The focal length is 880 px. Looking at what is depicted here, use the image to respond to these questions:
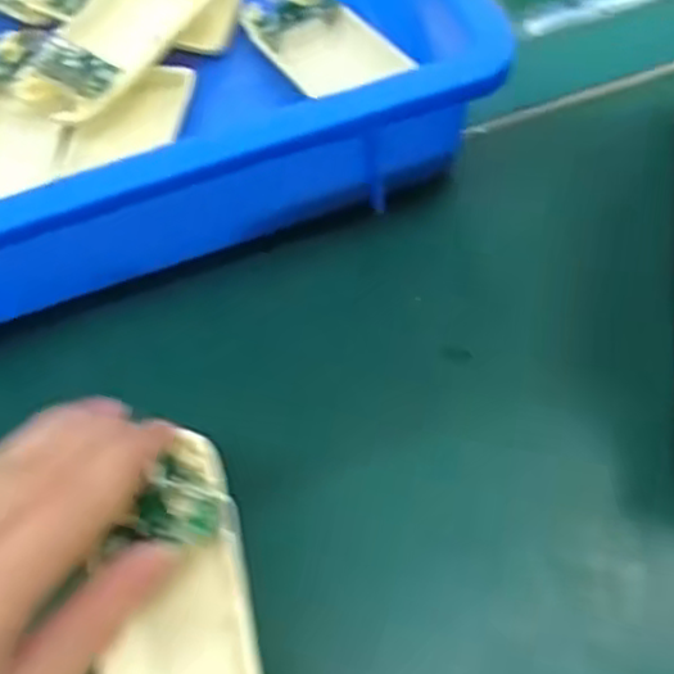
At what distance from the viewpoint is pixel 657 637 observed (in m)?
0.308

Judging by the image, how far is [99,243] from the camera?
336 mm

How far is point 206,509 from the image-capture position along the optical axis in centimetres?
26.1

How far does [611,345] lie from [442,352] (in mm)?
65

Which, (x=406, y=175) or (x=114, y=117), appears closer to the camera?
(x=406, y=175)

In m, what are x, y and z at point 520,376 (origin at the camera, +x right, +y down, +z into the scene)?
(0.070, 0.015, 0.336)

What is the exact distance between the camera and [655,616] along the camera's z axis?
0.309 metres

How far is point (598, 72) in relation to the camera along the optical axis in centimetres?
41.6

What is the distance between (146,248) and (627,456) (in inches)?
7.89

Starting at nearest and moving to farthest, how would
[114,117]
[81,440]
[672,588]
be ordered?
[81,440]
[672,588]
[114,117]

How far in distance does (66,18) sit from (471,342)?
253mm

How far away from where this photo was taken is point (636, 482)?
0.319 meters

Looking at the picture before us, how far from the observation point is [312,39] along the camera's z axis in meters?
0.414

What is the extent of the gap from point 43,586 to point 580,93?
32.0 centimetres

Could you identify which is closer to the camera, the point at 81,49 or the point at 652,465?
the point at 652,465

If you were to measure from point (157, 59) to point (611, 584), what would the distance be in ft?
0.960

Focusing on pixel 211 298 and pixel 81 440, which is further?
pixel 211 298

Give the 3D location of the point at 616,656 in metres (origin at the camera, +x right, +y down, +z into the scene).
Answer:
(0.098, 0.111, 0.309)

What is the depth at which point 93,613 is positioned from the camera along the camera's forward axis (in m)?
0.239

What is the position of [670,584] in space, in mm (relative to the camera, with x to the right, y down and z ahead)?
(117, 87, 310)

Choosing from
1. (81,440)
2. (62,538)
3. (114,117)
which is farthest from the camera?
(114,117)

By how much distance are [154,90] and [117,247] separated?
0.093 m

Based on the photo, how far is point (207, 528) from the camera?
25.8cm
